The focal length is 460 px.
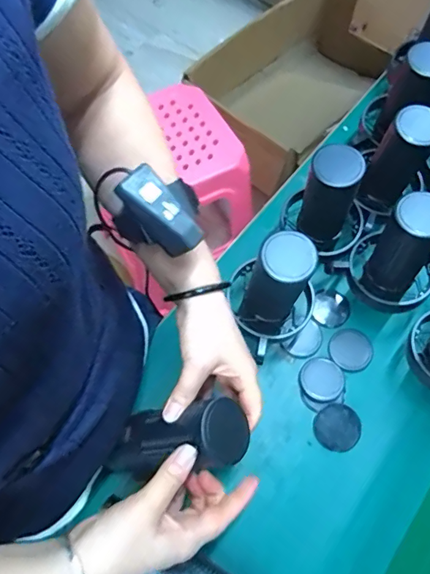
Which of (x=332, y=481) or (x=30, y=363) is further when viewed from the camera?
(x=332, y=481)

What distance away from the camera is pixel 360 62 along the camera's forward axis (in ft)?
5.064

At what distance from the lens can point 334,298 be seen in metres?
0.588

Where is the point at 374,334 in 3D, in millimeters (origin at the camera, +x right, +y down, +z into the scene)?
(198, 59, 566)

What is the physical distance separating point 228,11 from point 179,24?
21.7 centimetres

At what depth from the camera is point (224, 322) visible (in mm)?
396

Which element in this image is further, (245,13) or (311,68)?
(245,13)

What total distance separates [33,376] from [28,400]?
19mm

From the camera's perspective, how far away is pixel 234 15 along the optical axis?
195.3 centimetres

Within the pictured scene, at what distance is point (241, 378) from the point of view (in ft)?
1.308

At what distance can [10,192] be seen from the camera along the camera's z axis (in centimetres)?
17.7

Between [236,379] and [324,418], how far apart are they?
0.520 feet

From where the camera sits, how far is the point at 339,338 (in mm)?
555

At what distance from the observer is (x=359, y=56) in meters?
1.535

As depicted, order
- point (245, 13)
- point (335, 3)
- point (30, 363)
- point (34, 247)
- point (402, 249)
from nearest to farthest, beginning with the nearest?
point (34, 247) < point (30, 363) < point (402, 249) < point (335, 3) < point (245, 13)

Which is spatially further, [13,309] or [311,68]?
[311,68]

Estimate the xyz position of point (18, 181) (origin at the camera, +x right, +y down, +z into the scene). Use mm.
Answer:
(-77, -42, 180)

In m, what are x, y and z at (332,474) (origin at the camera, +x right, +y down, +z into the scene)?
(0.130, 0.206, 0.503)

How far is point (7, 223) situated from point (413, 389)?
0.494 m

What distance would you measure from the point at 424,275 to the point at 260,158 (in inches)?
30.38

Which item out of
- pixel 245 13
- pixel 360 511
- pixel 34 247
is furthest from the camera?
pixel 245 13

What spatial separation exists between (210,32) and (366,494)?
193.6cm

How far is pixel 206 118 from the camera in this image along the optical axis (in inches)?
41.19
